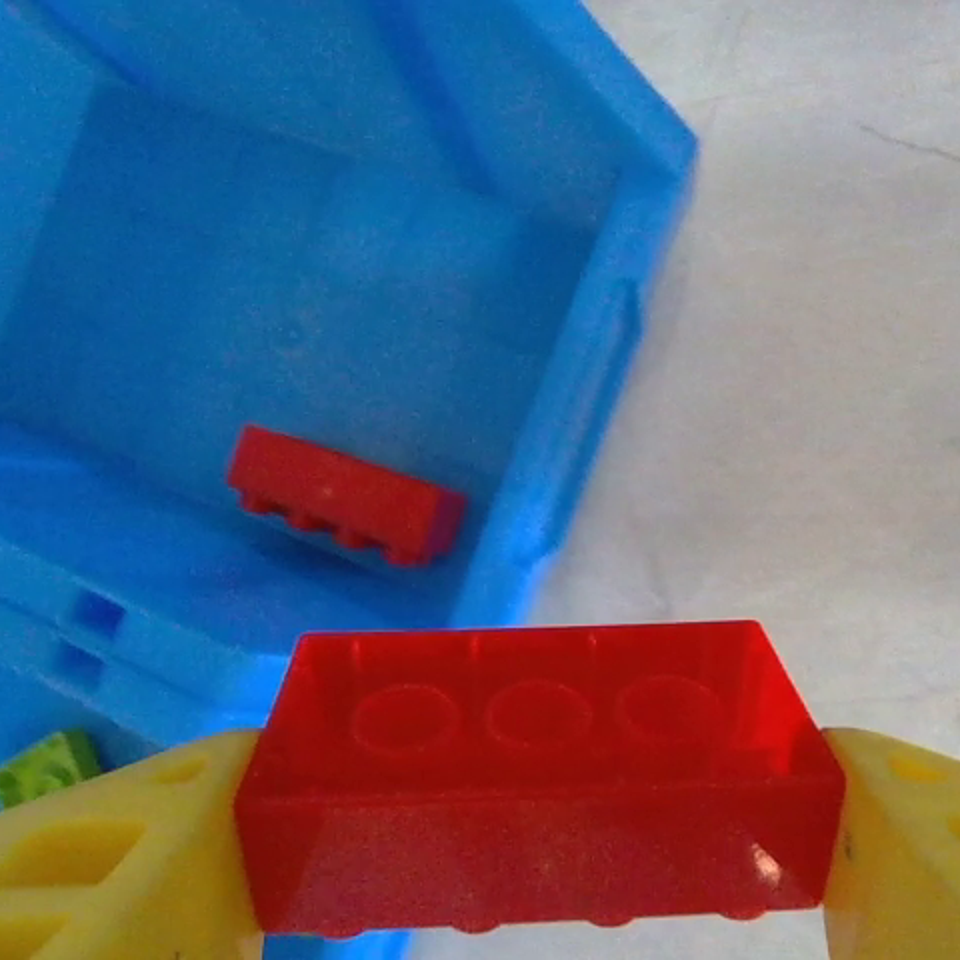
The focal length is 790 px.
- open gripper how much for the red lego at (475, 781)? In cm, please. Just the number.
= 3.2
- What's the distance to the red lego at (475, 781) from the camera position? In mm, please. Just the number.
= 80
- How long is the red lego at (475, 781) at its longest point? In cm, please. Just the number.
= 6.0
